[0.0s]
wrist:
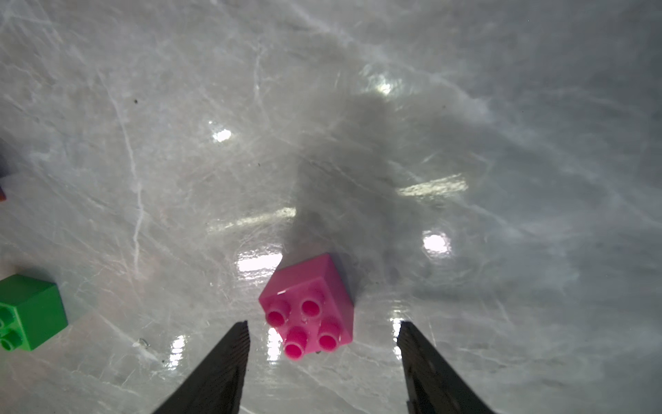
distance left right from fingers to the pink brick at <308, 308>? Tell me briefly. Estimate: 7 millimetres left.
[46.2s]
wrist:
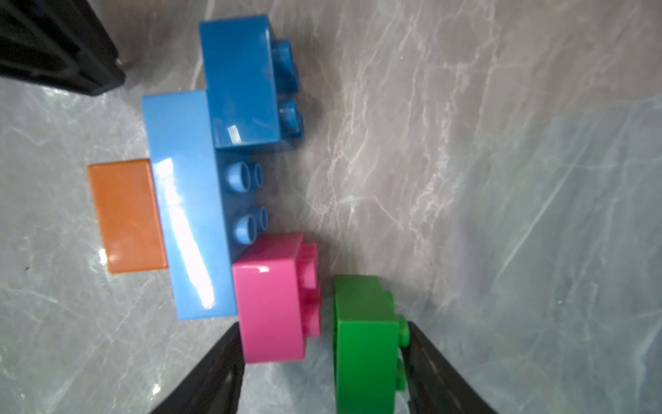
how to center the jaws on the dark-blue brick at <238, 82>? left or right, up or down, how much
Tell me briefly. It needs 25 millimetres left and 87 millimetres up.
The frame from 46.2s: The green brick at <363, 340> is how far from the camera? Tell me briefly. About 73 millimetres.
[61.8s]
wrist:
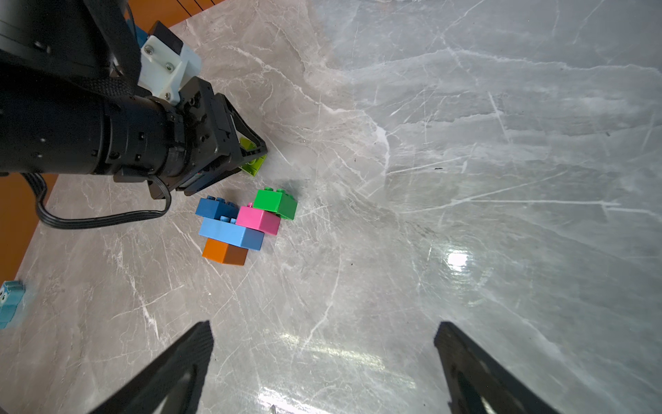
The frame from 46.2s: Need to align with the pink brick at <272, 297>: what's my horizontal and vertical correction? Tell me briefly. 17 millimetres left and 31 millimetres up should do it.
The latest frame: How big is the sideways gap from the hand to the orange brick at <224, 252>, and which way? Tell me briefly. Roughly 103 millimetres left.
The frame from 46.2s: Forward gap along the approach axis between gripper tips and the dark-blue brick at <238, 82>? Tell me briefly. Roughly 9 millimetres.
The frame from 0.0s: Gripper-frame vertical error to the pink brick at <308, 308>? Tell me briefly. Shift 11 millimetres up to line up.
